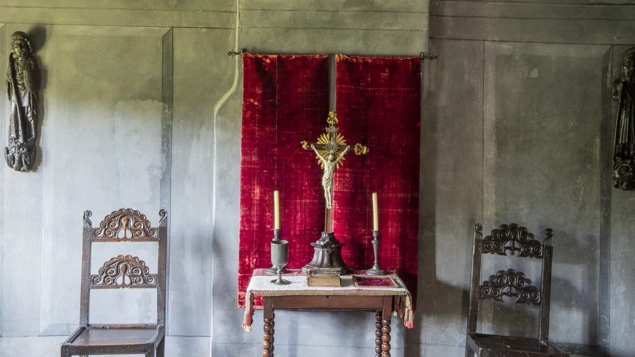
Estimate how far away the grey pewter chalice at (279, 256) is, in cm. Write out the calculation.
Endpoints: (278, 228), (280, 284)
Actual size ≈ 35.7 cm
Size in pixels = √((280 - 278)² + (284 - 228)²) = 56 px
Focal length ≈ 740 px
Distance from the camera = focal length · actual size / size in pixels = 740 · 35.7 / 56 = 471.8 cm
